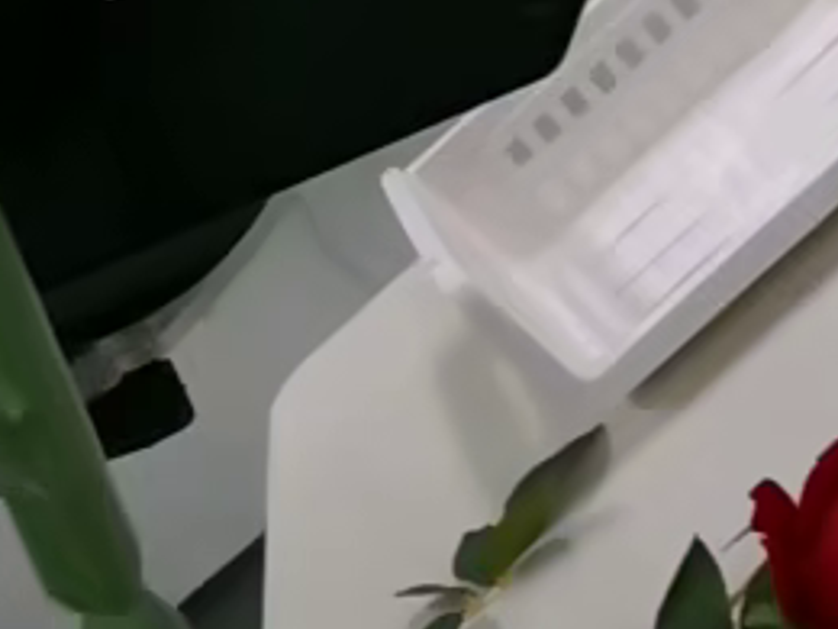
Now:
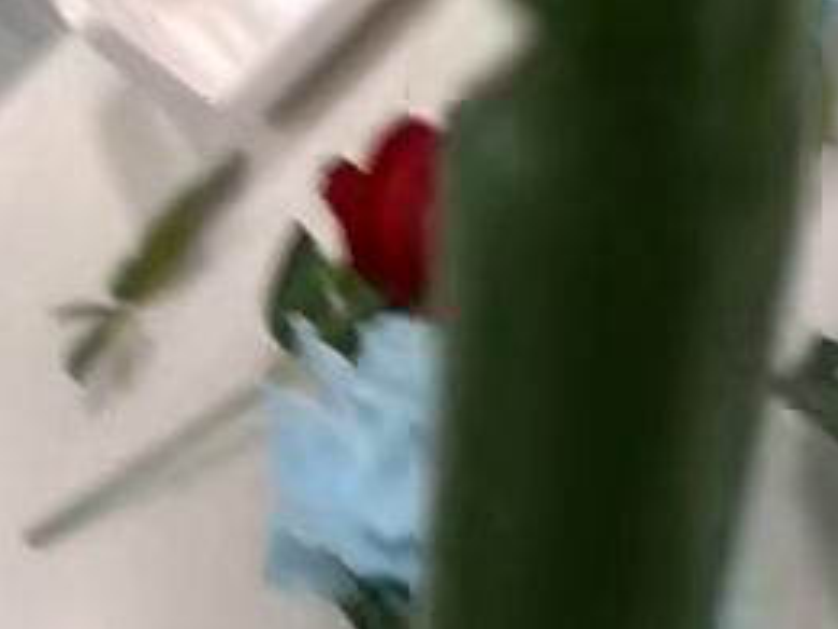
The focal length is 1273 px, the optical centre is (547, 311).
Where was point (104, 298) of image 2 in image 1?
[453, 580]
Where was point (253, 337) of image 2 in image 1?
out of view
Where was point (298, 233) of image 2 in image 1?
[693, 546]
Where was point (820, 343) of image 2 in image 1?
out of view
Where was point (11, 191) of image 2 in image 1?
[343, 435]
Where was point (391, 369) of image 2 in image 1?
out of view
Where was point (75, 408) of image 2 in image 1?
out of view
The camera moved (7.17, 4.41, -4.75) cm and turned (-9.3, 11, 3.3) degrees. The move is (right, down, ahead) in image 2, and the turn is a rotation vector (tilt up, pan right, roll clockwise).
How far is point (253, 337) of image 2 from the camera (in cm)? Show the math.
In image 1: out of view, so can't triangulate
Depth by eye ≈ 59.8 cm
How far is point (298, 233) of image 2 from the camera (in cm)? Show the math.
In image 1: (693, 546)
Lens distortion: small
Without the rotation = (693, 546) rotated by (9.3, -11, -3.3) degrees = (454, 334)
Disparity in x = 454 - 298 = 156 px
Pixels from centre = 454 - 547 = -93 px
Depth = (focal length × move right - pixels from centre × move ahead) / disparity = (1273 × 7.17 - (-93) × (-4.75)) / 156 = (9127.41 - 441.75) / 156 = 8685.66 / 156 = 55.7 cm
